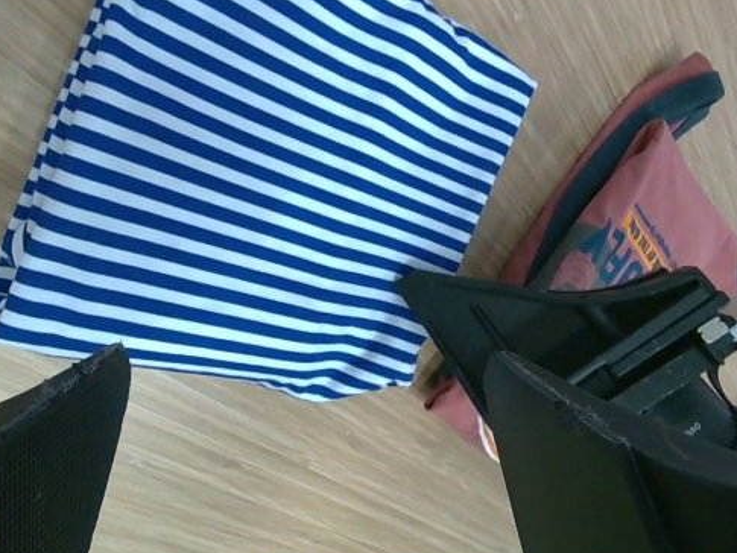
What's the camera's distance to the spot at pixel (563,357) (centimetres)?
25
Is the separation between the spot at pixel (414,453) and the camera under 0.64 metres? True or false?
True
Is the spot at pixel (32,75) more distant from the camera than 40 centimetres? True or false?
False
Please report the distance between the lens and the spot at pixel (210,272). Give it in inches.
9
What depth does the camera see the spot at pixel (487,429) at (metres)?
0.38
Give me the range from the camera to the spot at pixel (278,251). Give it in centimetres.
23
